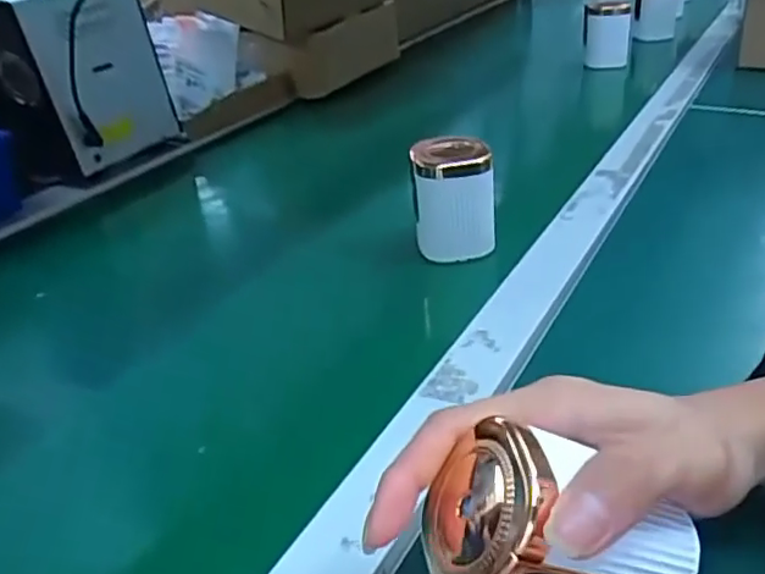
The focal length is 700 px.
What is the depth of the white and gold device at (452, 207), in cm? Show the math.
Opposite edges: (448, 136), (460, 262)
True size ≈ 8.8 cm
Apparent size = √((460 - 448)² + (262 - 136)²) = 127 px
Distance from the camera = focal length · true size / apparent size = 700 · 8.8 / 127 = 48.5 cm
